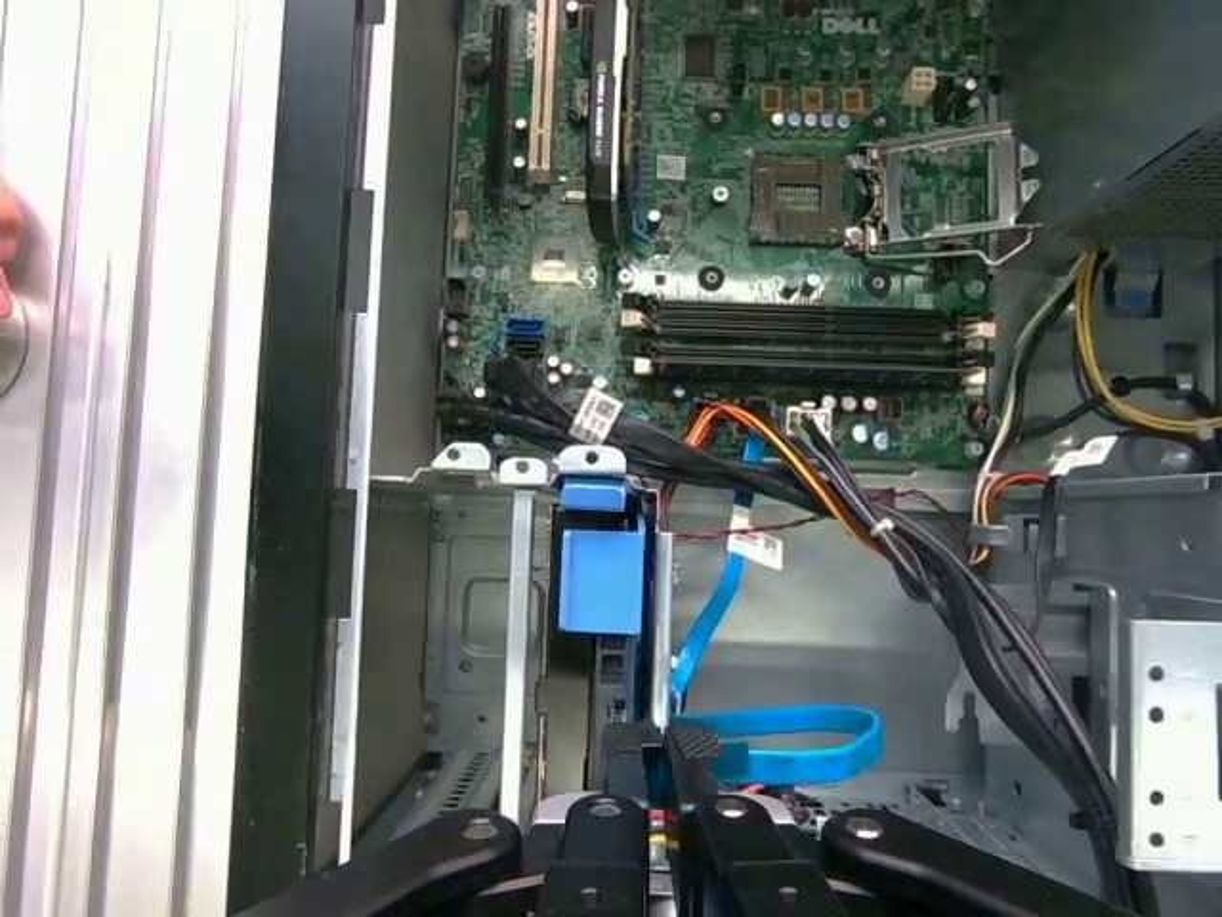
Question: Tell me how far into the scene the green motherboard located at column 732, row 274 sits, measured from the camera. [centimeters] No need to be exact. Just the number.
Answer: 34

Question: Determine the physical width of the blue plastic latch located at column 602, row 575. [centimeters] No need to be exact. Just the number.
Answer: 2

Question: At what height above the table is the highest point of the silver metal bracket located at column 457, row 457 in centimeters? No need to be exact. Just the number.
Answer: 16

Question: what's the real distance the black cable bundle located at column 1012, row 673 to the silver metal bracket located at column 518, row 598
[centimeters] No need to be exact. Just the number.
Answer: 15

